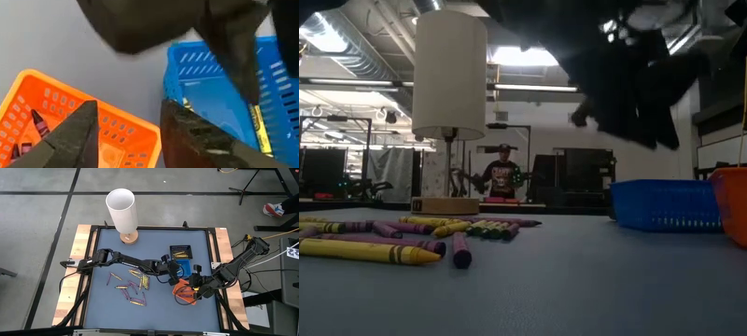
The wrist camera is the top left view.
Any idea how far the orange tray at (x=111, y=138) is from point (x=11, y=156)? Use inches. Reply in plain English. The distance from the orange tray at (x=111, y=138) to point (x=11, y=156) is 3.2 inches.
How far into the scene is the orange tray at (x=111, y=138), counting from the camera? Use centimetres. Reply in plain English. The estimated depth of the orange tray at (x=111, y=138) from the camera is 26.2 centimetres.
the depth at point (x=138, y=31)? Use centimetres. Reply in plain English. Point (x=138, y=31) has a depth from the camera of 12.6 centimetres.
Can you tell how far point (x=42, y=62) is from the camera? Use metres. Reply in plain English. Point (x=42, y=62) appears at a camera distance of 0.277 metres.
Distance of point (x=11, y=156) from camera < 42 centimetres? yes
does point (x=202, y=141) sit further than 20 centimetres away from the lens no
